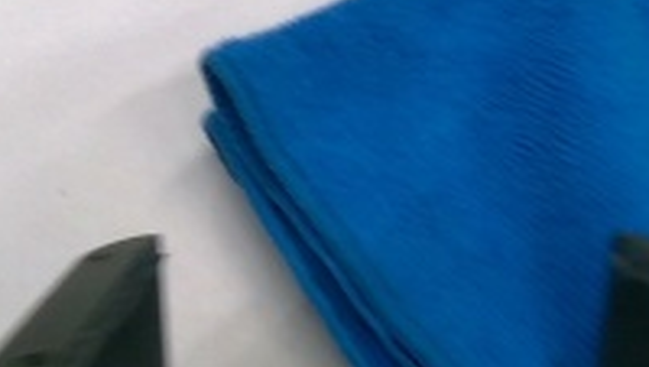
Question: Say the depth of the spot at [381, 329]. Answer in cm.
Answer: 13.9

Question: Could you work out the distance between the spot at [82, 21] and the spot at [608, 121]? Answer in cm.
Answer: 13.6

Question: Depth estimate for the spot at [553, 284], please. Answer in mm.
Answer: 150

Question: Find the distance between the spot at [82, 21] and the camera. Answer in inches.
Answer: 7.5

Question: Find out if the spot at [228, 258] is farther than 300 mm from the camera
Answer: no

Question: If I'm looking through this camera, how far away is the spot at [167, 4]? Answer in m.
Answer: 0.198

